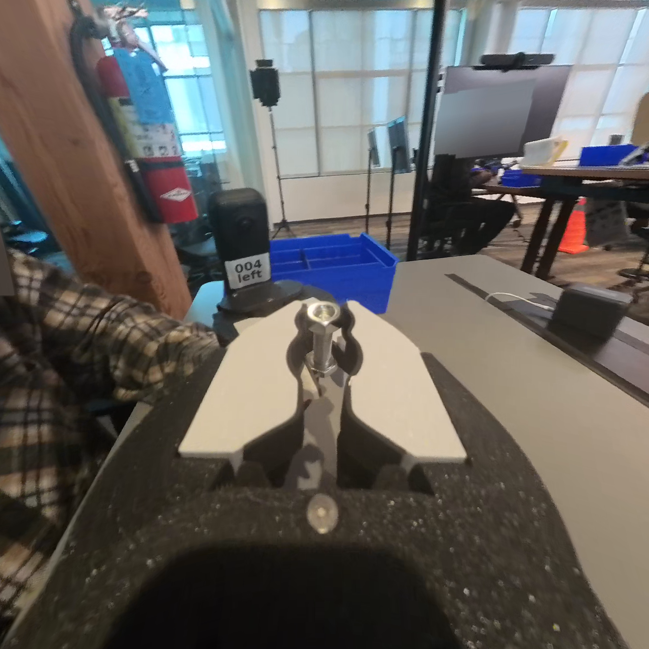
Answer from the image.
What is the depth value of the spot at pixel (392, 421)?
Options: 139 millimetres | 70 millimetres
70 millimetres
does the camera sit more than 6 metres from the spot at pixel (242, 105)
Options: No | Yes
No
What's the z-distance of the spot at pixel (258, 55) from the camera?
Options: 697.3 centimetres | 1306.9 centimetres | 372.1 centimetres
372.1 centimetres
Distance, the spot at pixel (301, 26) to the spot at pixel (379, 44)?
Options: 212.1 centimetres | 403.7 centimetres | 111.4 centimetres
111.4 centimetres
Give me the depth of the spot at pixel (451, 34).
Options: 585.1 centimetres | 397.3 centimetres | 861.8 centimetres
397.3 centimetres
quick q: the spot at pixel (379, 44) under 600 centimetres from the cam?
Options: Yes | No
Yes
